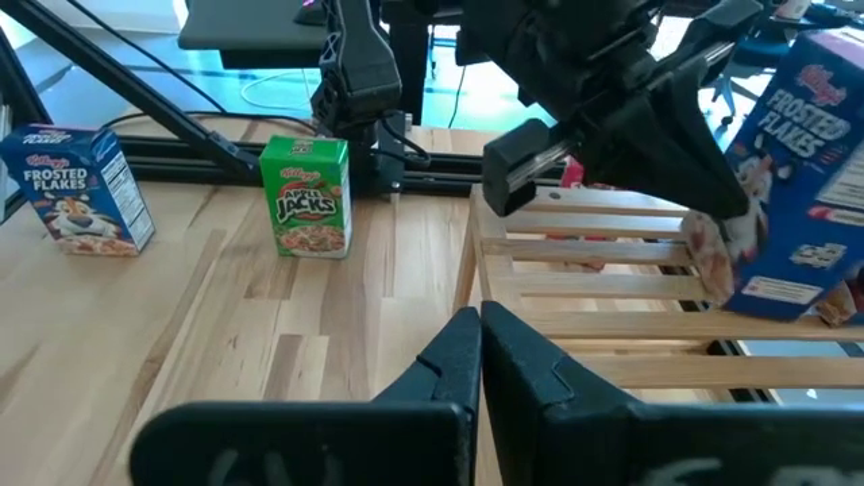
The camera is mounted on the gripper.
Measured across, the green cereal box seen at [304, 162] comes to 76 mm.
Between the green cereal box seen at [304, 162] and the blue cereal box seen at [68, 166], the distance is 200 mm.
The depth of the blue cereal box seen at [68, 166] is 373 mm.
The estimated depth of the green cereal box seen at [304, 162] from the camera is 392 mm.
